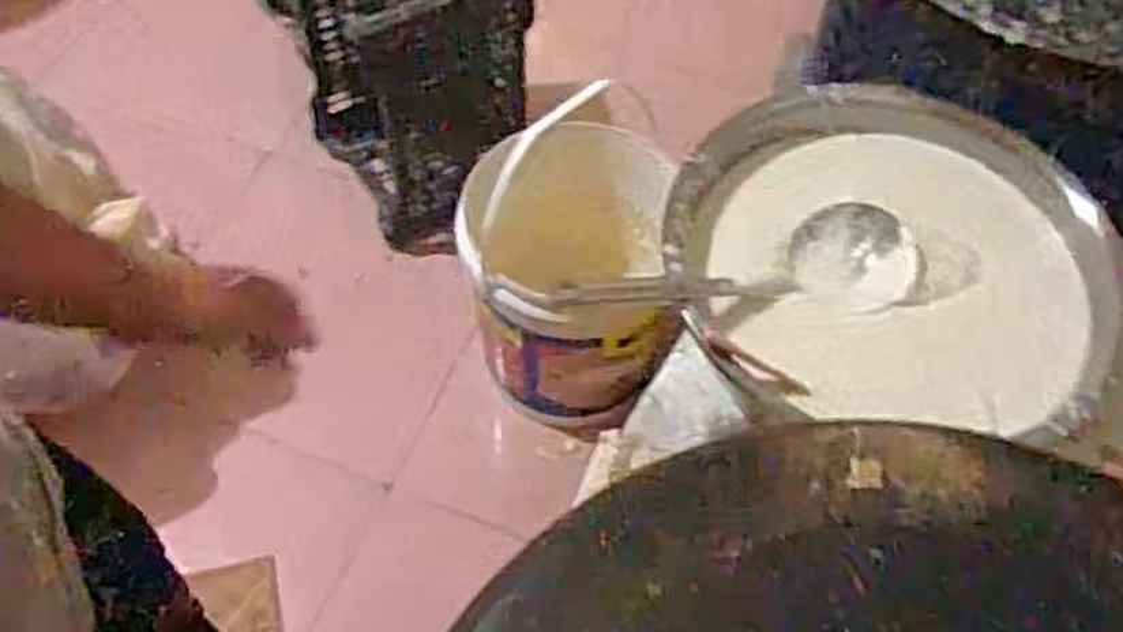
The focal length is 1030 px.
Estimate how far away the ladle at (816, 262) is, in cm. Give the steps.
Edges: (483, 278), (918, 276)
Physical size: about 38.3 cm
Apparent size = sqrt((918 - 483)^2 + (278 - 276)^2) = 435 px
Depth = focal length * physical size / apparent size = 1030 * 38.3 / 435 = 90.7 cm
